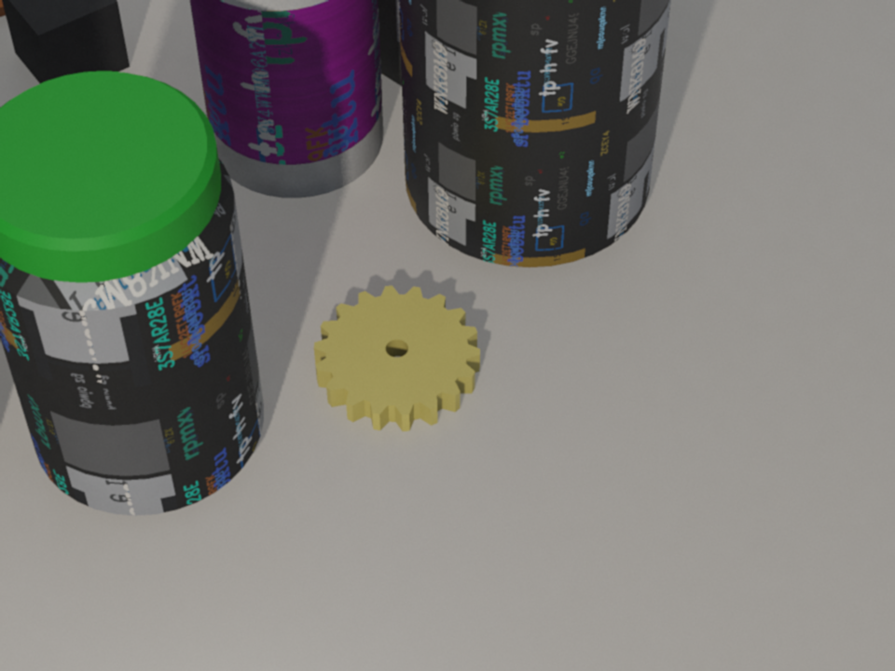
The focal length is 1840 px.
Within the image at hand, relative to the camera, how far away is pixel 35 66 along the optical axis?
607 millimetres

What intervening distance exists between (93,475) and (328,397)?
0.074 meters

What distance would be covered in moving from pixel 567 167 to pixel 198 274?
0.129 meters

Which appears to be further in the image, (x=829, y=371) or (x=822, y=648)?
(x=829, y=371)

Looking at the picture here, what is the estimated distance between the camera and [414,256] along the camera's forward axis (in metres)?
0.563

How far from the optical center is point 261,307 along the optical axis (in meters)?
0.551

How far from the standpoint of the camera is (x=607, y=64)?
495 millimetres

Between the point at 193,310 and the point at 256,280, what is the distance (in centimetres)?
11.3

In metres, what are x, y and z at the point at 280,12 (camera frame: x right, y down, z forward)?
(-0.047, -0.091, 0.520)

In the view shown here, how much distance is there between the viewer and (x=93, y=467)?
481 millimetres

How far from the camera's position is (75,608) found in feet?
1.594

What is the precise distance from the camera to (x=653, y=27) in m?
0.500

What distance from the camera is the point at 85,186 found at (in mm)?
428

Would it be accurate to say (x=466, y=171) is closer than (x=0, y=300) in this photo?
No

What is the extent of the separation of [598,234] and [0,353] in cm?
18.0

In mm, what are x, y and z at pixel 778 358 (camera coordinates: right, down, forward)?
(97, 7, 537)

